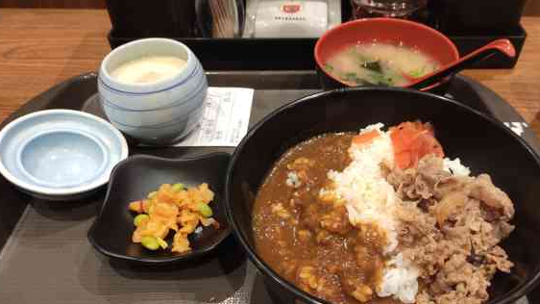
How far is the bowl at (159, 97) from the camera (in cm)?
41.9
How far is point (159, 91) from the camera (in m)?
0.39
